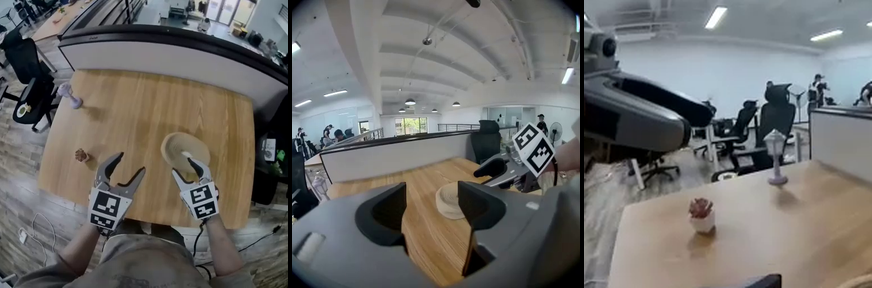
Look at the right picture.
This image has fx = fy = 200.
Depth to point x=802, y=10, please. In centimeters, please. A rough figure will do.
It's about 512cm away.
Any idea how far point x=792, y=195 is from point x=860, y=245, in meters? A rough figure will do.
They're about 0.30m apart.
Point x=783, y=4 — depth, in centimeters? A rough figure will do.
That's 501cm.
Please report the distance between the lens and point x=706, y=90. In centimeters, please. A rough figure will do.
That's 583cm.
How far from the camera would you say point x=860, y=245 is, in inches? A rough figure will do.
Depth: 13in.
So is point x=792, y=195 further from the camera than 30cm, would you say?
yes
